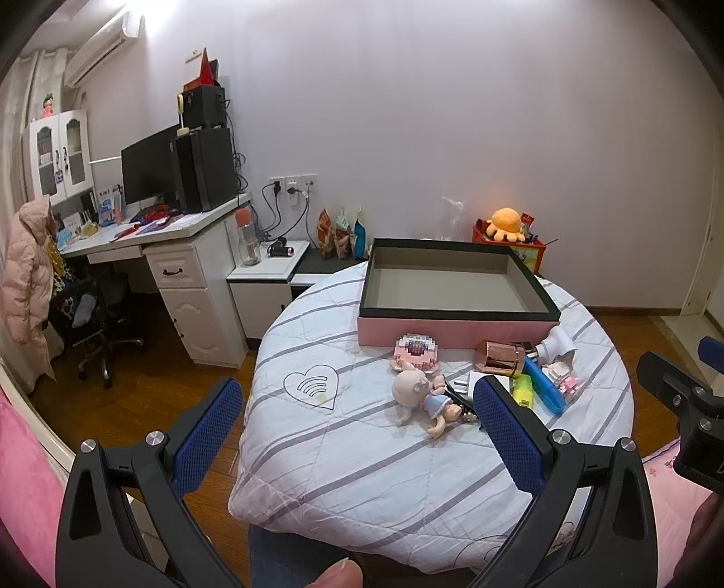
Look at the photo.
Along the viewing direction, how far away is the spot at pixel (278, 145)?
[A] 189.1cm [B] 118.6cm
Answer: [B]
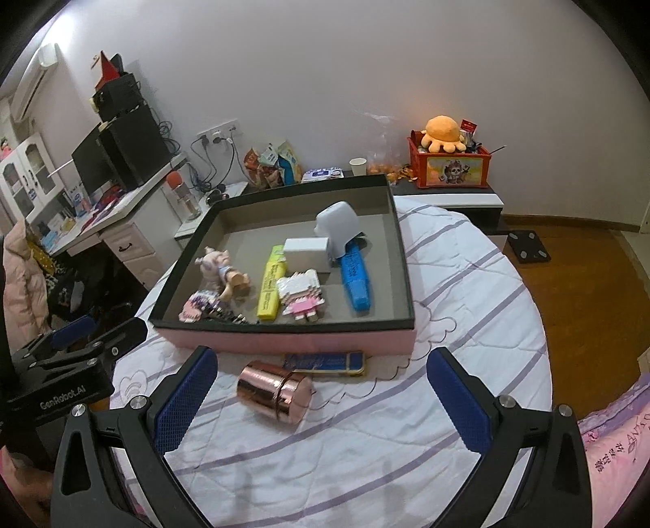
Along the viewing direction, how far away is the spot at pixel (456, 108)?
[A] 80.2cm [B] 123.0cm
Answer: [A]
